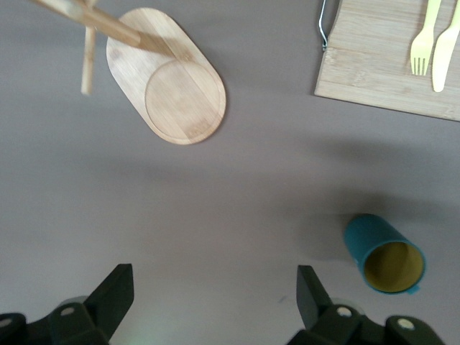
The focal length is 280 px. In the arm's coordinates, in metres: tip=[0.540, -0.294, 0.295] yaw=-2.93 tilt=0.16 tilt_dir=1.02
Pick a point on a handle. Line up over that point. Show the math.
Handle: pixel (430, 12)
Spot straight below the gripper: (246, 175)
Gap right in the image ≈ 0.241 m
Gap up in the image ≈ 0.222 m
Image right, in the arm's axes = (cos(yaw), sin(yaw)) = (cos(-2.93), sin(-2.93)) = (-0.978, -0.210)
Image up, in the arm's axes = (-sin(yaw), cos(yaw)) = (0.210, -0.978)
Move = gap right × image right + gap up × image up = 0.241 × (-0.978, -0.210) + 0.222 × (0.210, -0.978) = (-0.189, -0.268) m
Goal = tip + move = (0.540, -0.294) + (-0.189, -0.268) = (0.351, -0.562) m
Length of the move = √((-0.189)² + (-0.268)²) = 0.328 m
Lined up to begin with (within 0.02 m)? 0.328 ≥ 0.02, so no
